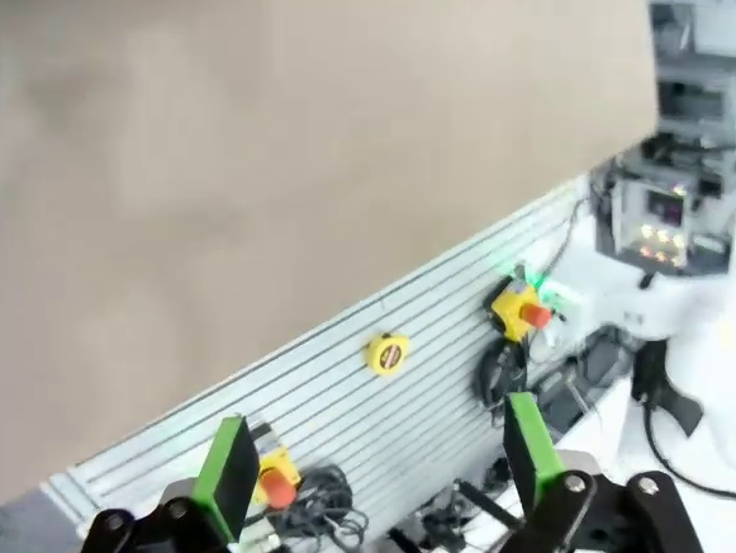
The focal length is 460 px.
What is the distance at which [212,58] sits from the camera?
302 millimetres

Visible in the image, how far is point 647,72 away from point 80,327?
89.6 cm

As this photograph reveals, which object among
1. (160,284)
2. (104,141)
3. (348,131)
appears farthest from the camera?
(348,131)

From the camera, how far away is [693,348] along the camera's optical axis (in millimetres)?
581

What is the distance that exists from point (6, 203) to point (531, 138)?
539mm

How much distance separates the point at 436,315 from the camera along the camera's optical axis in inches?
28.33

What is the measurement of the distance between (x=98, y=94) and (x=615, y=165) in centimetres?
260.6

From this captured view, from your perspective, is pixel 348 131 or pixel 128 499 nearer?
pixel 348 131

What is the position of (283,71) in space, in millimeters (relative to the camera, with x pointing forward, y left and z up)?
(337, 67, 162)

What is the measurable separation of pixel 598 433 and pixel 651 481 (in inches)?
45.71

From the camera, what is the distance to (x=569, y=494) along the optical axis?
0.282 ft

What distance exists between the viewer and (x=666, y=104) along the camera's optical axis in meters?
2.089

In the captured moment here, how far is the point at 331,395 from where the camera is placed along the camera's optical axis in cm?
64.5

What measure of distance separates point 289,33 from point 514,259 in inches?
23.09

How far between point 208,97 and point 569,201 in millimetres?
736

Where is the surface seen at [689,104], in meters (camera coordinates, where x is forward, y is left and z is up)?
(2.068, -1.845, 1.001)

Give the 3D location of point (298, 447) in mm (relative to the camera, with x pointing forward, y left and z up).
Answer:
(640, 102, -249)

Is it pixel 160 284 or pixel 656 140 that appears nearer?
pixel 160 284

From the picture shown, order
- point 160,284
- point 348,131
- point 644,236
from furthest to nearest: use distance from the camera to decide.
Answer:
point 644,236 → point 348,131 → point 160,284

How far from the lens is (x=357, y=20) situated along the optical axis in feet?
1.169

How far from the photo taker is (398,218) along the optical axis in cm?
44.4

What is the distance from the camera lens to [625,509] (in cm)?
8.7

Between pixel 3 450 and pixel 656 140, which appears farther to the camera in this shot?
pixel 656 140
